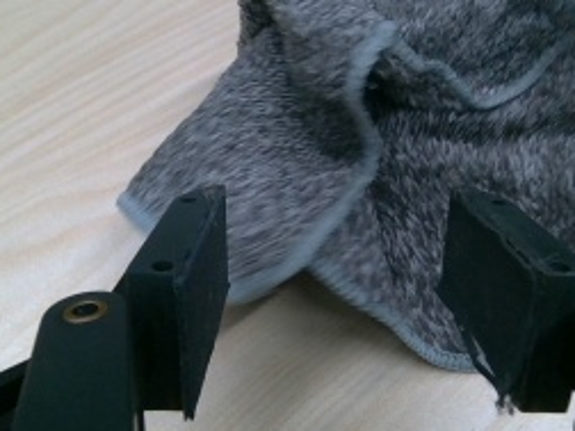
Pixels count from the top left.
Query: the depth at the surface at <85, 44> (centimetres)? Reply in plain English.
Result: The camera is separated from the surface at <85, 44> by 24.0 centimetres.
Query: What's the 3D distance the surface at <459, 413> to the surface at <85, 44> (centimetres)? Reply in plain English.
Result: The segment joining the surface at <459, 413> and the surface at <85, 44> has a length of 22.6 centimetres.
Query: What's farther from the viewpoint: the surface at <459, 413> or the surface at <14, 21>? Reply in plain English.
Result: Of the surface at <459, 413> and the surface at <14, 21>, the more remote from the camera is the surface at <14, 21>.
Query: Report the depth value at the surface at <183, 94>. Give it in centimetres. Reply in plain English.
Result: The range from the camera to the surface at <183, 94> is 22.2 centimetres.
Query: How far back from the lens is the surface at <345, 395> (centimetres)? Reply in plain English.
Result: The picture puts the surface at <345, 395> at a depth of 15.3 centimetres.
